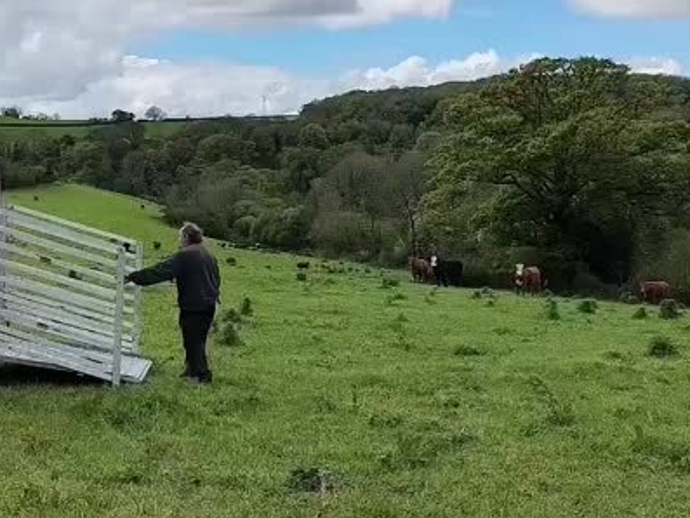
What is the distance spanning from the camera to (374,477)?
32.5ft

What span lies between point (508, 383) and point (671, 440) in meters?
4.35

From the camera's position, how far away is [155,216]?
74381mm

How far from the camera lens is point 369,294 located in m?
35.2

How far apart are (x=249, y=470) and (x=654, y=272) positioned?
39278mm

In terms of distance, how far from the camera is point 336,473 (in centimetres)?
990

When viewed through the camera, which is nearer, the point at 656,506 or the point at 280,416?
the point at 656,506

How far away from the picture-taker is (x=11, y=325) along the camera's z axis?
14.4 m

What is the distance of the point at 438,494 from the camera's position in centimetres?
927

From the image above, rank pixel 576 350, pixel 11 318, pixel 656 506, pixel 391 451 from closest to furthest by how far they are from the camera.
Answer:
pixel 656 506 → pixel 391 451 → pixel 11 318 → pixel 576 350

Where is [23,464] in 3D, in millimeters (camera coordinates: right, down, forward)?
(-2980, 1909, 9800)

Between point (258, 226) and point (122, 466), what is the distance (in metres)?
67.8

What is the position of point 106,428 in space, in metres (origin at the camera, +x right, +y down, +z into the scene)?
(-2.59, 1.84, 11.51)

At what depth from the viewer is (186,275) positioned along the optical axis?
588 inches

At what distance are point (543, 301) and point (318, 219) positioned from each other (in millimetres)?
39696

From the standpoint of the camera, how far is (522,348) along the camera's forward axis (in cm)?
2042

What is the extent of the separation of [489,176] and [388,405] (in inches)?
1637

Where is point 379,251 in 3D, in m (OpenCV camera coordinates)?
(2.36, -0.53, 72.02)

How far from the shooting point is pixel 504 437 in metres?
11.8

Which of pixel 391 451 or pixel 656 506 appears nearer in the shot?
pixel 656 506

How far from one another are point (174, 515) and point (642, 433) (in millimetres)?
5887

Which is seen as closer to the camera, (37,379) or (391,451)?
(391,451)

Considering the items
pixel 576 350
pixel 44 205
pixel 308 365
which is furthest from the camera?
pixel 44 205
